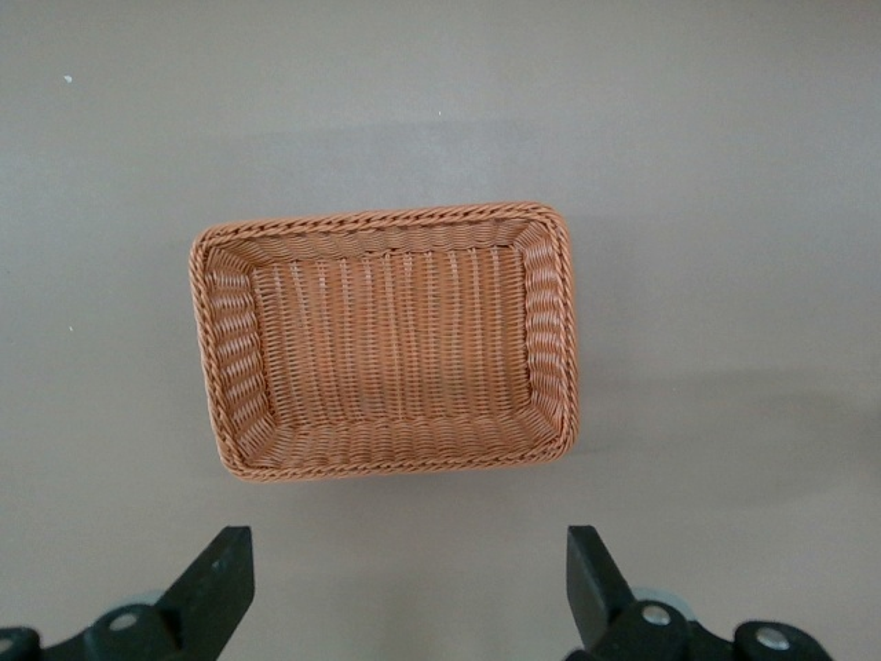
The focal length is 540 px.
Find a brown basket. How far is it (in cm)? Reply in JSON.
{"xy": [375, 340], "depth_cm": 54.5}
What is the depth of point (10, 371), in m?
0.553
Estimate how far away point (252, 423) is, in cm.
53.2
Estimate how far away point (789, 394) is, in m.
0.565
